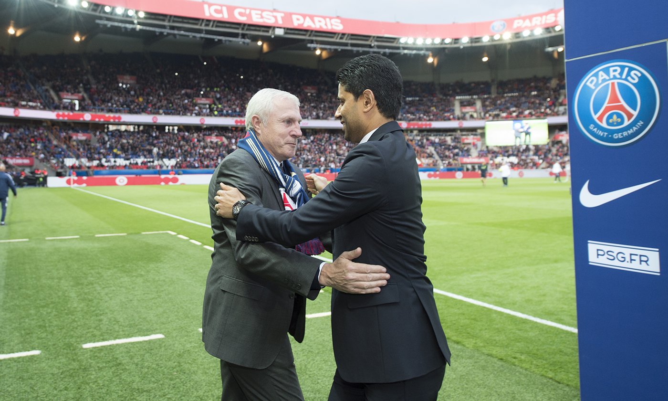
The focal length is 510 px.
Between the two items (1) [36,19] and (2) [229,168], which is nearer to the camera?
(2) [229,168]

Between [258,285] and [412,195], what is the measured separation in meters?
0.96

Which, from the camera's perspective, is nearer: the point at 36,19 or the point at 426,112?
the point at 36,19

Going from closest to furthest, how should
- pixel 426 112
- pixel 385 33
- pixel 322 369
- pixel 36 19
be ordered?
pixel 322 369
pixel 36 19
pixel 385 33
pixel 426 112

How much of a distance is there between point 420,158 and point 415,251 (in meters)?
57.9

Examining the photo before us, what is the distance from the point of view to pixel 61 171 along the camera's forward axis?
4194 centimetres

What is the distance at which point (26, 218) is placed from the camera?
57.7 feet

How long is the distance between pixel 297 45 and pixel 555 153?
104 feet

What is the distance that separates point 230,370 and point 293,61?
213 ft

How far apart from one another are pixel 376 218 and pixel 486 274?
6790 mm

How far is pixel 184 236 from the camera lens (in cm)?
1316

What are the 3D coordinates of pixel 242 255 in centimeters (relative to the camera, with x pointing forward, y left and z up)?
(249, 44, -27)

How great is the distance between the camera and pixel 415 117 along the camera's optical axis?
6431 cm

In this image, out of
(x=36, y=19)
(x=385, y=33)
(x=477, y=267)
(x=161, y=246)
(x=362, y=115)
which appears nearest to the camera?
(x=362, y=115)

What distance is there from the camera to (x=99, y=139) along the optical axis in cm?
4969

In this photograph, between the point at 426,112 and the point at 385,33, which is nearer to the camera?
the point at 385,33

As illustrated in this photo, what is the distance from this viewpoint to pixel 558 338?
5.47m

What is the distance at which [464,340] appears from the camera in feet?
18.0

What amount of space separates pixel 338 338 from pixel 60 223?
16373mm

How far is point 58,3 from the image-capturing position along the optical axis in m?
38.7

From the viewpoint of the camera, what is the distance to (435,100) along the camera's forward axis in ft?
219

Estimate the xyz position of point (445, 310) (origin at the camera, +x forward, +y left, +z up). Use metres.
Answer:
(6.61, -1.44, -1.42)

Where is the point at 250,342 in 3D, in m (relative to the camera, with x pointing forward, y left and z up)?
(2.67, 0.43, -0.73)
